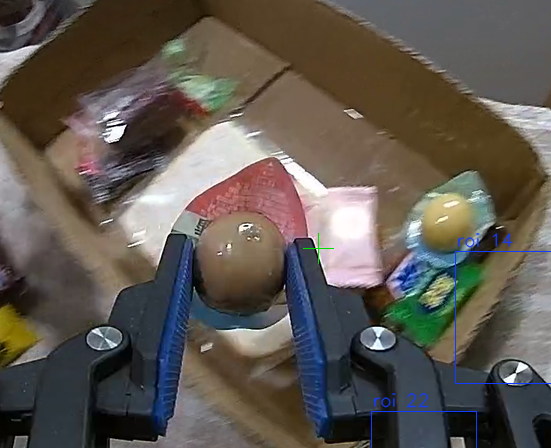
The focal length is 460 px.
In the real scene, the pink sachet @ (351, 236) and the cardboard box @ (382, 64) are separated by 95mm, point to point.
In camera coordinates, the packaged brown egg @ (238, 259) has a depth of 116mm.
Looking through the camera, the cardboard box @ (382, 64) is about 223mm away.
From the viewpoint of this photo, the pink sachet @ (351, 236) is 188mm away.
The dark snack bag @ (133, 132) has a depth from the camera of 236mm.
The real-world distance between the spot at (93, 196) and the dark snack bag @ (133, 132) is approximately 43mm.
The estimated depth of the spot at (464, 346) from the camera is 157mm.
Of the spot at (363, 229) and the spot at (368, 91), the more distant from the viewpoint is the spot at (368, 91).
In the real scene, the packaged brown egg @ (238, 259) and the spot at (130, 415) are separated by 53mm, point to point.
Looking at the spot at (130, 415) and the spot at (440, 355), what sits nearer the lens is the spot at (130, 415).
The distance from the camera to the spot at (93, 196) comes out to 242mm.
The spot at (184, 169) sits 223mm from the camera.
